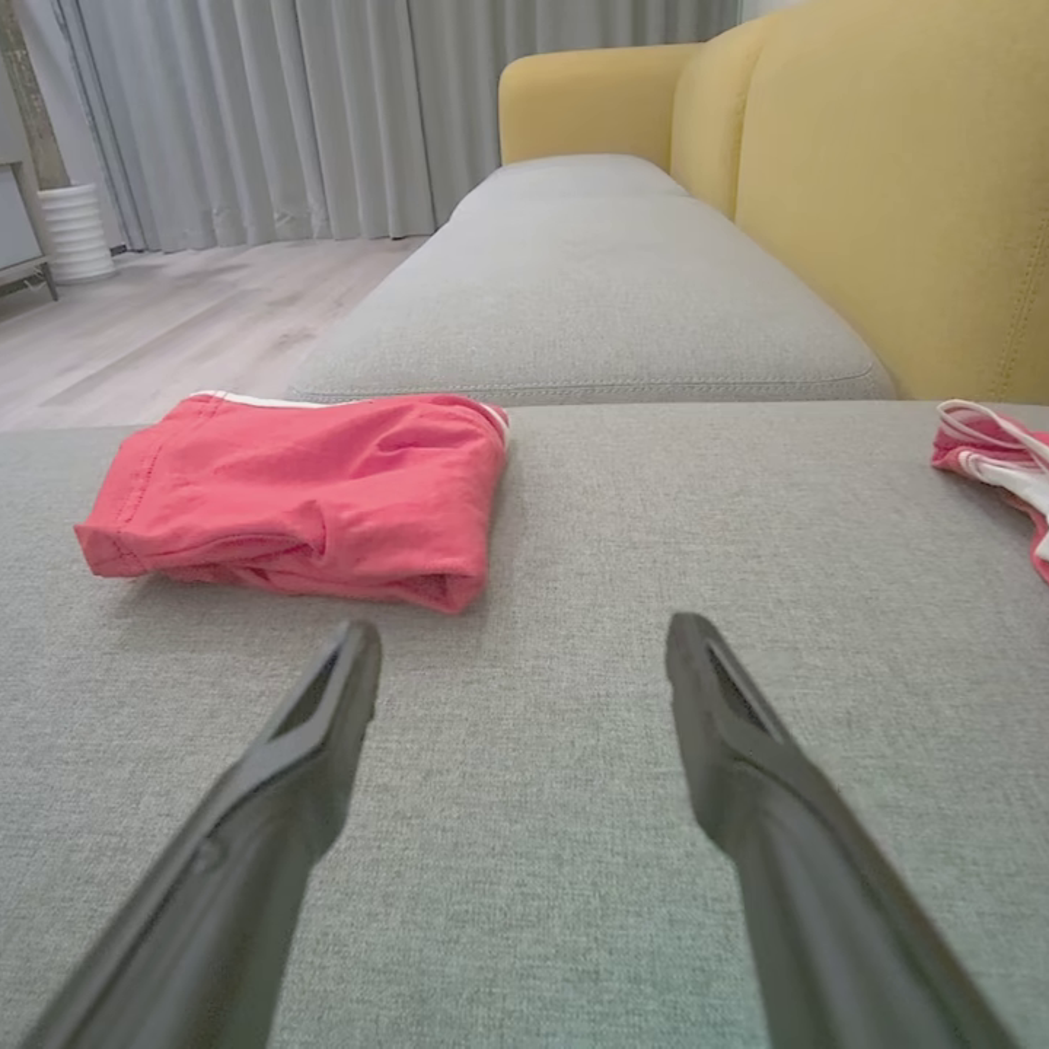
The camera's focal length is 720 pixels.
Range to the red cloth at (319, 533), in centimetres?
23.3 centimetres

